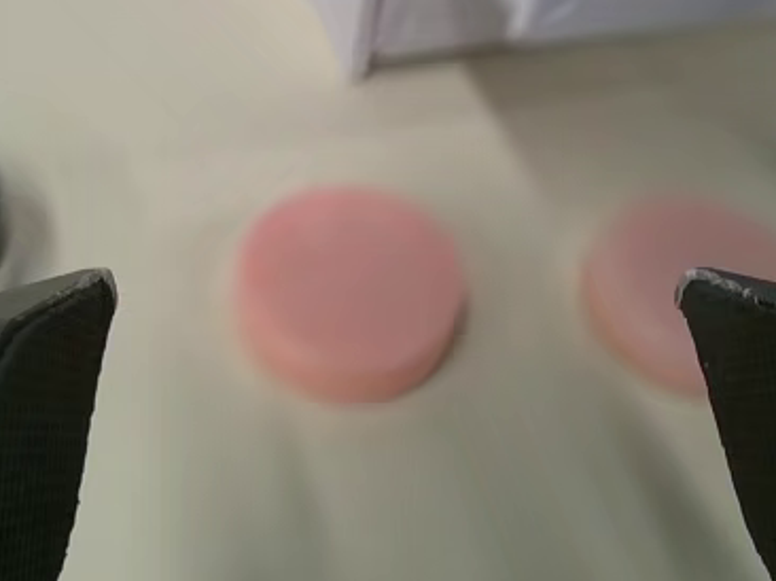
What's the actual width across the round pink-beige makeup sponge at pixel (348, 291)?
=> 53 mm
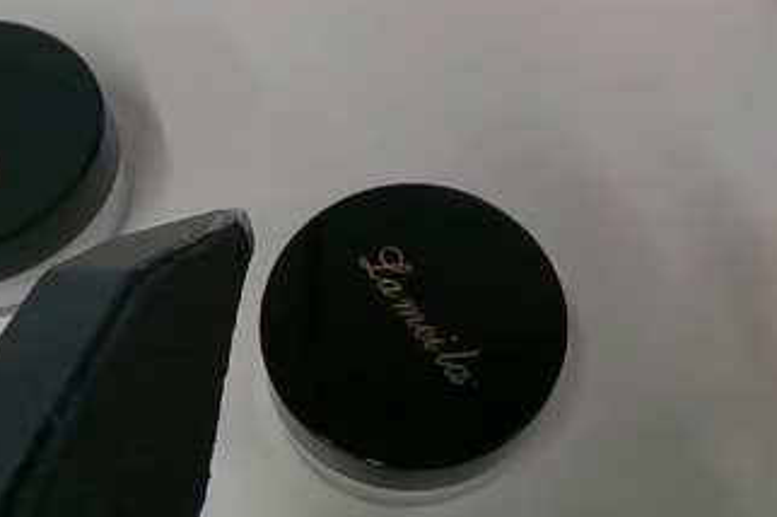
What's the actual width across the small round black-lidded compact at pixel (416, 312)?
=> 48 mm
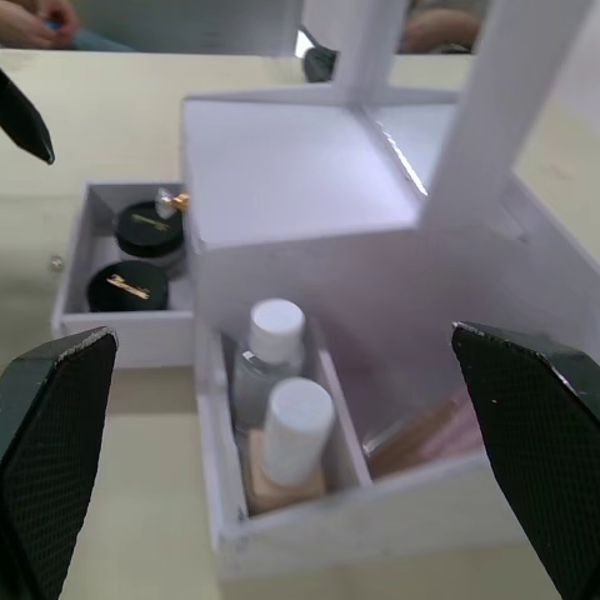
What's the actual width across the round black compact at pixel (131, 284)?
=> 54 mm
